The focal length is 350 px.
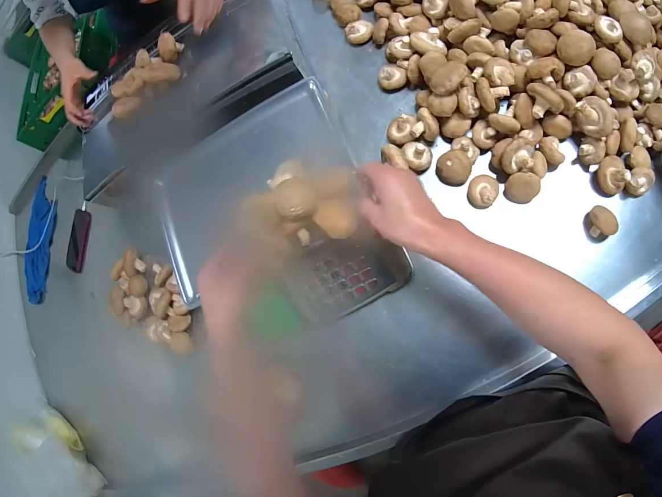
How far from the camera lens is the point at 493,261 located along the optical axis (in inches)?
12.45

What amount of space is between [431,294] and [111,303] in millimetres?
660

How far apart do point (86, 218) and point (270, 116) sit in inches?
24.57

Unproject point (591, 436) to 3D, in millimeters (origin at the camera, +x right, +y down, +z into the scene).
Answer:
(215, 173, 213)

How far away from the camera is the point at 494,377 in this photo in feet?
1.58

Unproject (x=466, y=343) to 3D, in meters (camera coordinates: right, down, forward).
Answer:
(0.202, 0.149, 0.499)

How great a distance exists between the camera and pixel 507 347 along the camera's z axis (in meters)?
0.49

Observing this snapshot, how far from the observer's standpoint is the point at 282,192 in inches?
15.90

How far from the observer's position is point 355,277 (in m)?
0.52

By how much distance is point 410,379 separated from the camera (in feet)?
1.73

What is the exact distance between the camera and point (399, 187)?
35.4cm

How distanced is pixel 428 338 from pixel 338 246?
19.6 centimetres

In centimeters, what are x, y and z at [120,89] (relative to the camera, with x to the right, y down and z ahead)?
(-38.8, -26.4, 50.0)

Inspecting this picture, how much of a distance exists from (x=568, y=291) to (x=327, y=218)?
0.28 metres

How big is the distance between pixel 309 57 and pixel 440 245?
0.50 metres

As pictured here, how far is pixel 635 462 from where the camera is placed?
0.14 m

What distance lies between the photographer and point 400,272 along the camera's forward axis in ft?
1.68
